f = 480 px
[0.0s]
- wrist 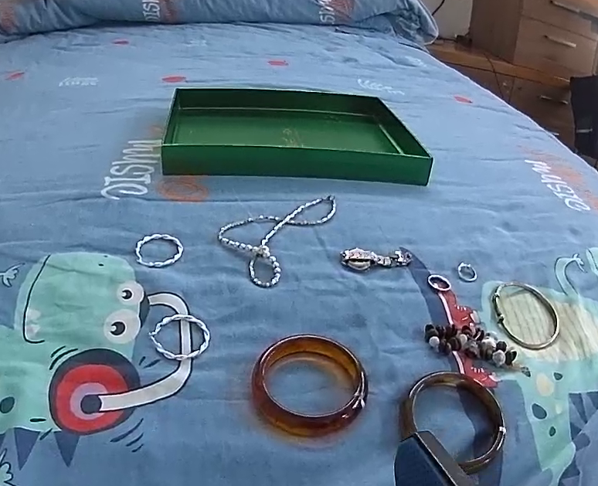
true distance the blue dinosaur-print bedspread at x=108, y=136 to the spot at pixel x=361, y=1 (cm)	117.0
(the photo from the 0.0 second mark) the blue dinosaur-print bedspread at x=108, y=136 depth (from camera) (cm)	57.5
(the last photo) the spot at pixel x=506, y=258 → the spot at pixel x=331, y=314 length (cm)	20.9
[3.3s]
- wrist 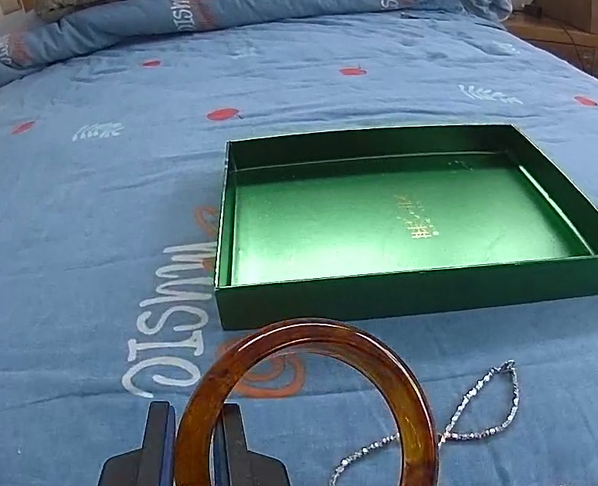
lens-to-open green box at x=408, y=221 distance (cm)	38.1
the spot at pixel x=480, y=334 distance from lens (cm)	28.0
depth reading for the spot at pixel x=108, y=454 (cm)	22.6
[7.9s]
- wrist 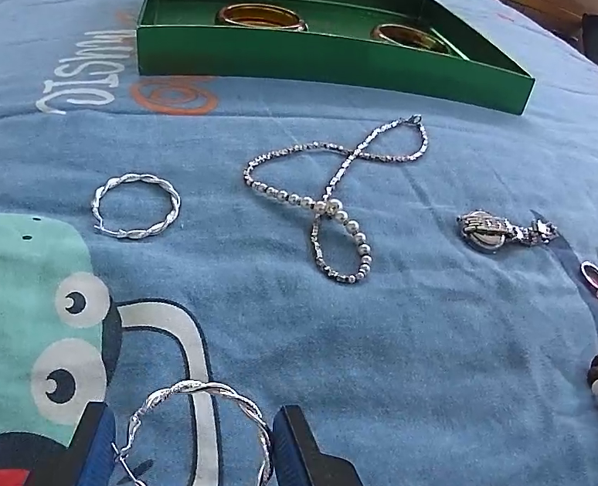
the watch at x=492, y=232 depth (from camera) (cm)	22.7
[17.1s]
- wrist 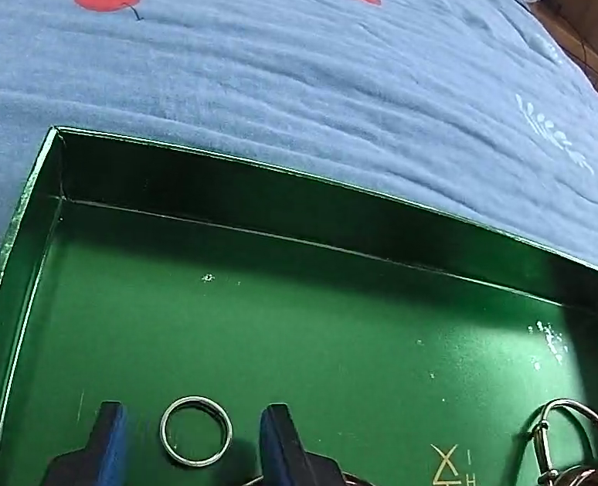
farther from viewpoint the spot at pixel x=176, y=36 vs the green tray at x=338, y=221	spot at pixel x=176, y=36
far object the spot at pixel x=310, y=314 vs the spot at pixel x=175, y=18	spot at pixel x=175, y=18
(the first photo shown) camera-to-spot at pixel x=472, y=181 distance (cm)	57.3
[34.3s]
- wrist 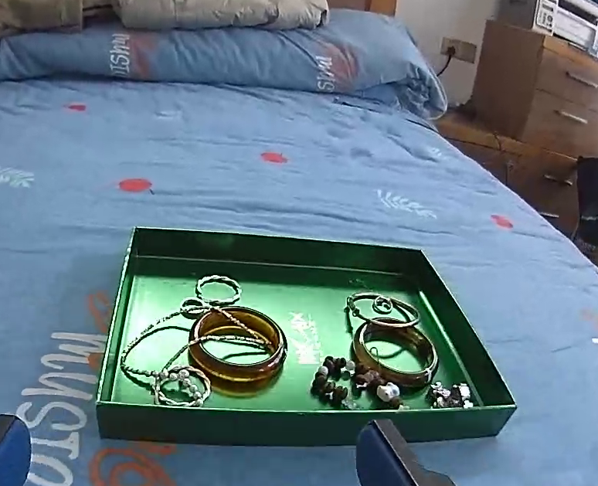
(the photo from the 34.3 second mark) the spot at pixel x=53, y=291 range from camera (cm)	37.5
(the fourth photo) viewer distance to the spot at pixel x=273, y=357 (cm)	15.2
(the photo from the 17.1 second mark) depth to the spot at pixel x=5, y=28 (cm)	21.0
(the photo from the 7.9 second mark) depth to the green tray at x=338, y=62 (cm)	30.6
